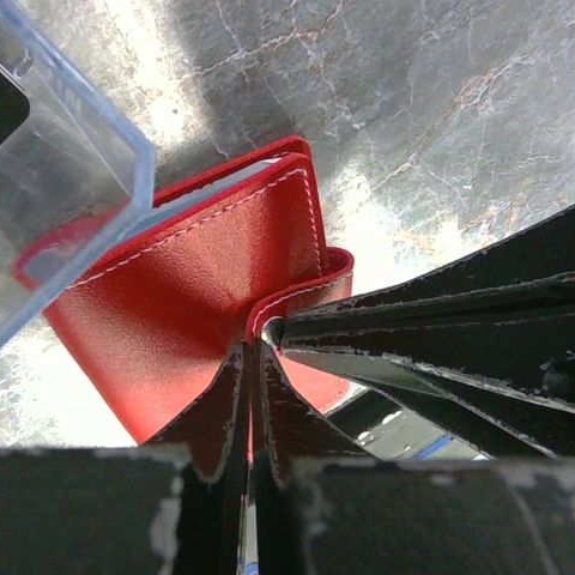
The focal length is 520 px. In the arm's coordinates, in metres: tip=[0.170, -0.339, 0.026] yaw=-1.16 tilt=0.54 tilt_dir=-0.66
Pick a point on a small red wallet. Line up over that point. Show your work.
Small red wallet: pixel (234, 264)
Where the gripper would land: (222, 315)
Gap right in the picture ≈ -0.002 m
Gap up in the picture ≈ 0.028 m
Picture right, in the arm's axes = (cos(yaw), sin(yaw)) = (cos(-1.16), sin(-1.16)) = (0.399, -0.917)
Picture up, in the arm's axes = (-sin(yaw), cos(yaw)) = (0.917, 0.399)
Move = gap right × picture right + gap up × picture up = -0.002 × (0.399, -0.917) + 0.028 × (0.917, 0.399) = (0.025, 0.013) m
New position = tip + move = (0.170, -0.339) + (0.025, 0.013) = (0.195, -0.326) m
Length of the move = √(0.025² + 0.013²) = 0.028 m
Lined up before moving (within 0.02 m)? 0.028 ≥ 0.02, so no
